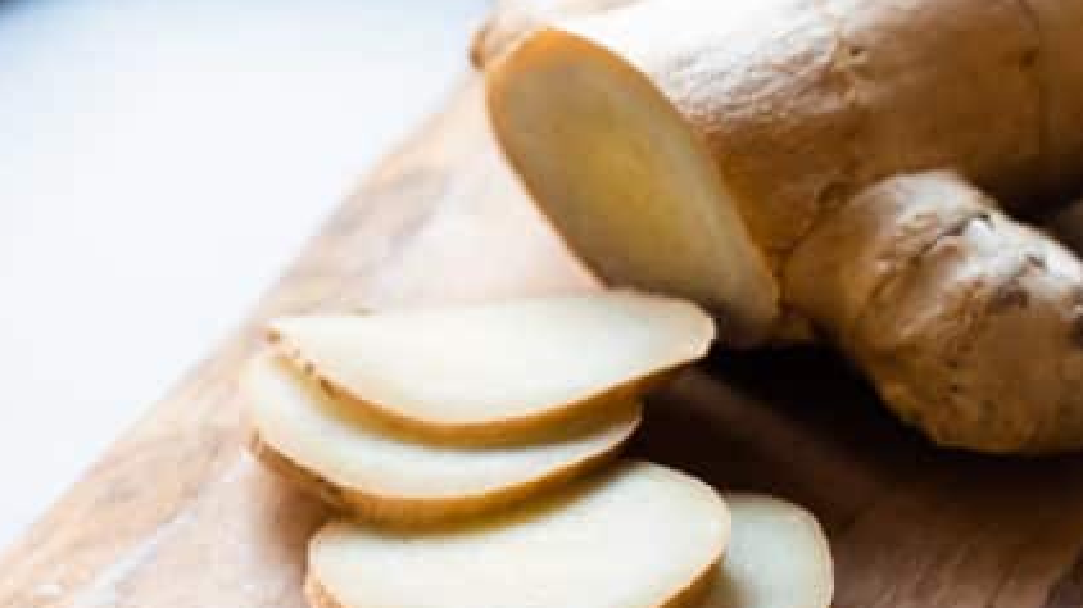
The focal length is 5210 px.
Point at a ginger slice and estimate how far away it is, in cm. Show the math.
Pixel: (496, 360)
Opposite edges: (278, 347), (704, 347)
Size in pixels = 704 - 278 = 426 px
Actual size: about 4.6 cm
Distance = focal length * actual size / size in pixels = 5210 * 4.6 / 426 = 56.3 cm
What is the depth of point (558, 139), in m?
0.578
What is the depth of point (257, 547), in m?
0.554
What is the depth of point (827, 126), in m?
0.567
